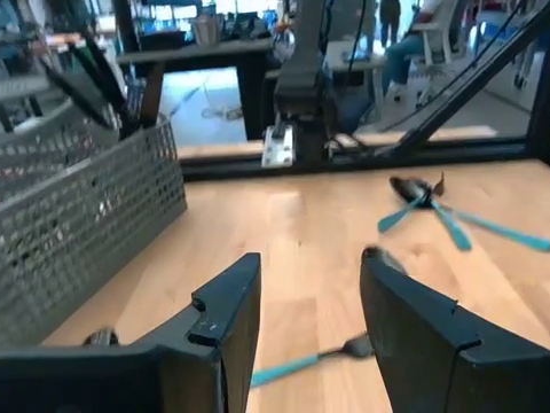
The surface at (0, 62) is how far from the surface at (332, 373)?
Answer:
415.1 centimetres
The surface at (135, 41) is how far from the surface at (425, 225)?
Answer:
103.1 centimetres
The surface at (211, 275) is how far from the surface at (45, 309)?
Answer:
15.3 centimetres
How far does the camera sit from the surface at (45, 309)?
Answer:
33.7 centimetres
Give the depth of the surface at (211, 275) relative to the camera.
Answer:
39.9 centimetres
